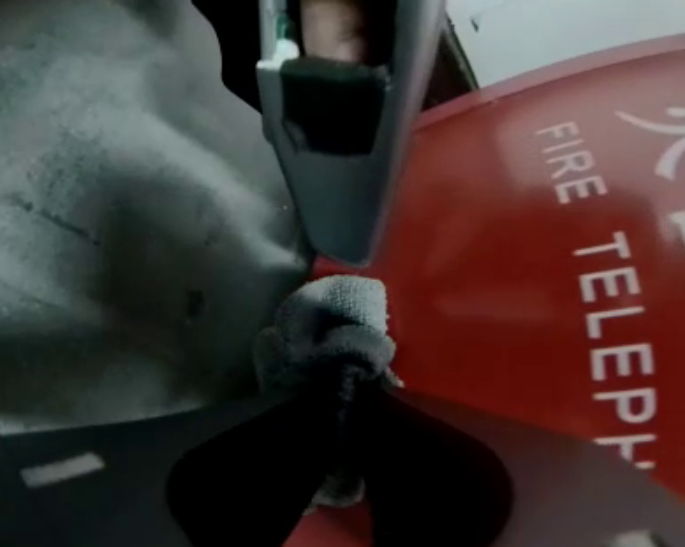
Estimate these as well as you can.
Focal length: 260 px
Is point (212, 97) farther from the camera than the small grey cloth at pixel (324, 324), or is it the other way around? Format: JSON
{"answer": "point (212, 97)"}
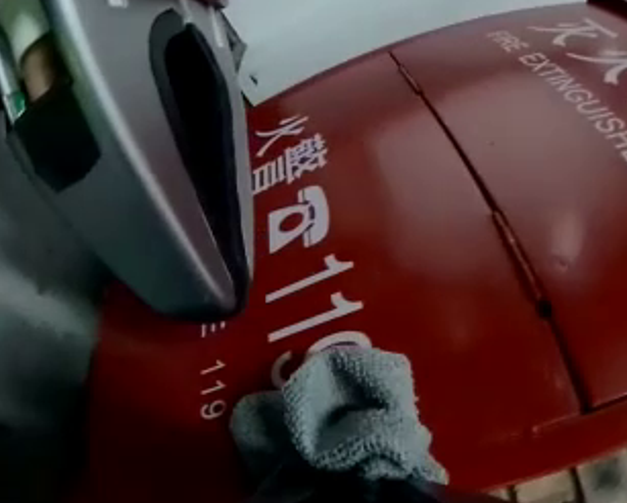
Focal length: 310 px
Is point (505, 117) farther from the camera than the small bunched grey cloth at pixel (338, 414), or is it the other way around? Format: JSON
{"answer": "point (505, 117)"}
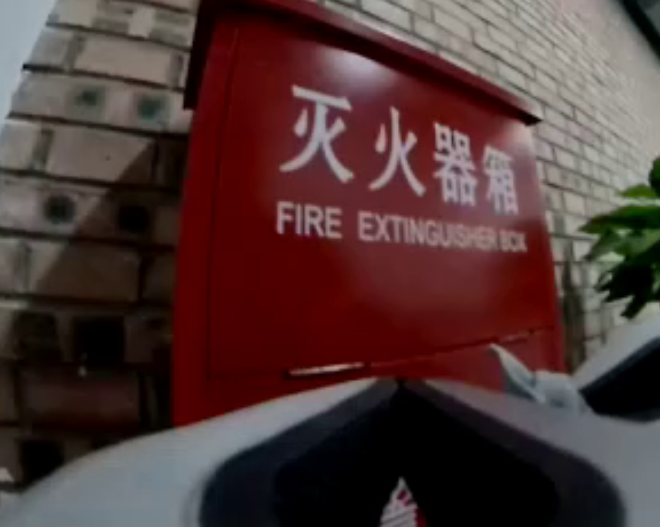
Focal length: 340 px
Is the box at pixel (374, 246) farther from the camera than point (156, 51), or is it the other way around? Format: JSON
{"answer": "point (156, 51)"}
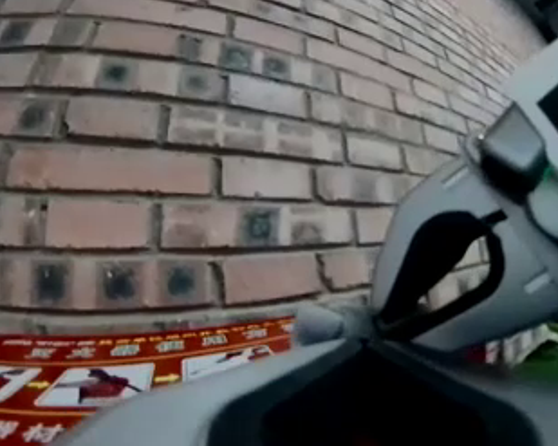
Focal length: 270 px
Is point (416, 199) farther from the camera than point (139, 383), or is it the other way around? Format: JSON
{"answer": "point (139, 383)"}
